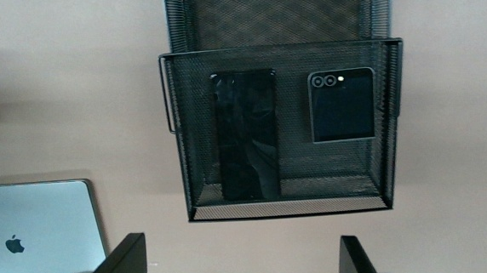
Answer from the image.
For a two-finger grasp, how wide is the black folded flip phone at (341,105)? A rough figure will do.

Roughly 7 centimeters.

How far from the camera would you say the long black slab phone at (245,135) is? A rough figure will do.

Approximately 38 centimeters.

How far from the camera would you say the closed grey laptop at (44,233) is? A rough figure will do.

The depth is 57 centimeters.

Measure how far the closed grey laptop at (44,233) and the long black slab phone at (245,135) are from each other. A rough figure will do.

Just about 45 centimeters.

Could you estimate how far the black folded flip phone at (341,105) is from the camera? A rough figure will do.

About 36 centimeters.

